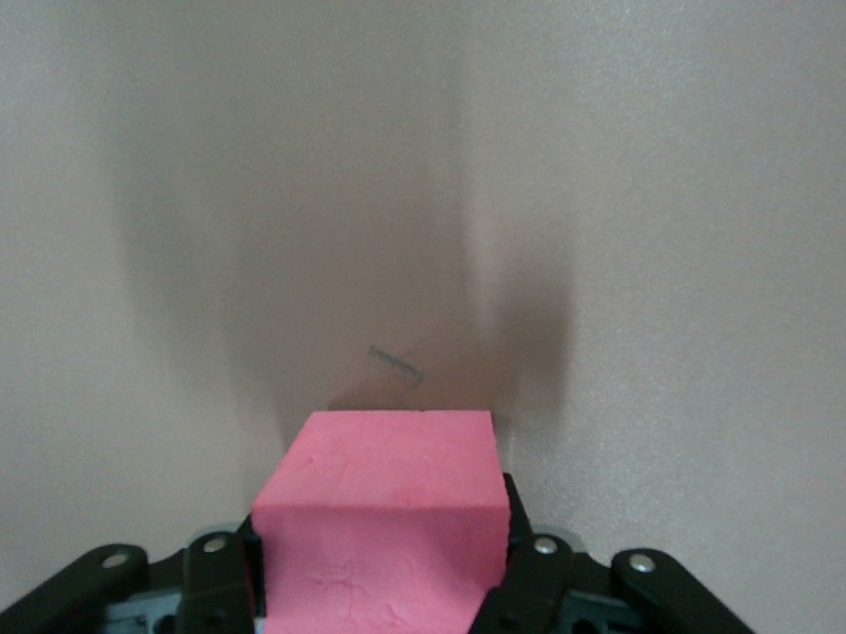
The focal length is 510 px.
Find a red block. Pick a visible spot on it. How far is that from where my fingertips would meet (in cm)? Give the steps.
Where the fingertips would meet: pixel (395, 516), depth ~ 16.4 cm
Red block: pixel (384, 523), depth ~ 11.3 cm
Forward = object depth - fingertip depth = 11.3 - 16.4 = -5.1 cm
Right of the fingertips ~ 0.1 cm
Down from the fingertips ~ -1.8 cm
Straight-line distance = sqrt(forward**2 + right**2 + down**2) = sqrt((-5.1)**2 + 0.1**2 + (-1.8)**2) = 5.4 cm
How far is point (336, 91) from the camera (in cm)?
15.4
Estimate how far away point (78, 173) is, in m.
0.170
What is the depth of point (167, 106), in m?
0.162
